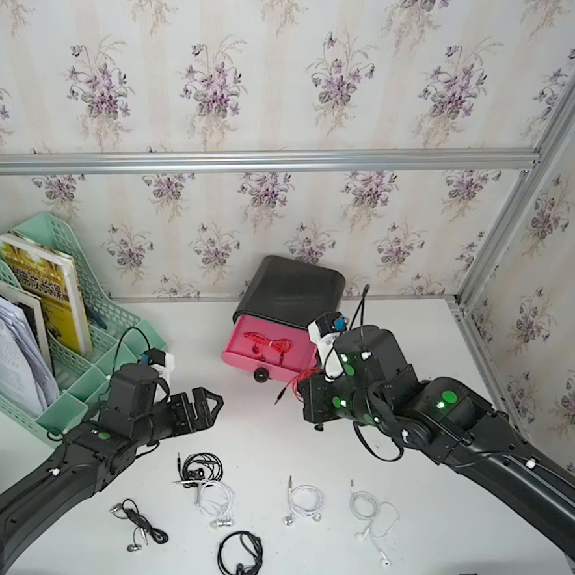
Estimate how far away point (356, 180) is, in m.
1.03
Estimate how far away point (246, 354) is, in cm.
94.4
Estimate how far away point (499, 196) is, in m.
1.04
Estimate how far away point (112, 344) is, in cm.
103.8
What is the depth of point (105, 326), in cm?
116.6
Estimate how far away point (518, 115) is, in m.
0.92
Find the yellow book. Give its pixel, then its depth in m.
(50, 274), 0.933 m
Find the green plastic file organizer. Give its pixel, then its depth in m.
(117, 347), 1.027 m
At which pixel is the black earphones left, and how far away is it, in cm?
(128, 508), 87.9 cm
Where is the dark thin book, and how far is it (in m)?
(28, 304), 0.931 m
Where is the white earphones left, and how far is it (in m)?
(214, 499), 0.897 m
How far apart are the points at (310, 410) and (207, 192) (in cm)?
61.0
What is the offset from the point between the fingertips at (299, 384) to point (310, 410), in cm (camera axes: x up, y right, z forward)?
-2.5, -0.3, -10.9
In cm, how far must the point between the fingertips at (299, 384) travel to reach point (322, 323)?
13.6
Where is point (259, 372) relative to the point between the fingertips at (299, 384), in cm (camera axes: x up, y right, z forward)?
1.0, -5.0, 16.6
